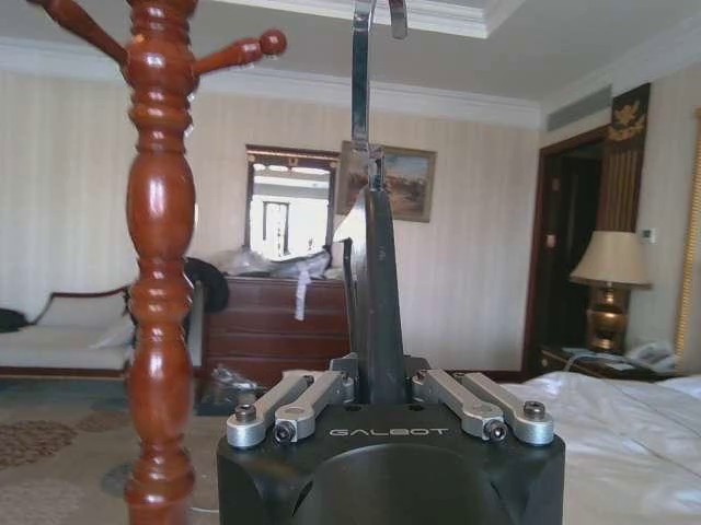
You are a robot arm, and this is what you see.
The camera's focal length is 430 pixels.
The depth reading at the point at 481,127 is 379 centimeters.
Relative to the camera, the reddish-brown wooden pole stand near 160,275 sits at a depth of 52 centimeters.
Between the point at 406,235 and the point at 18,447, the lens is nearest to the point at 18,447.
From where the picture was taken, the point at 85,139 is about 332 centimeters away.
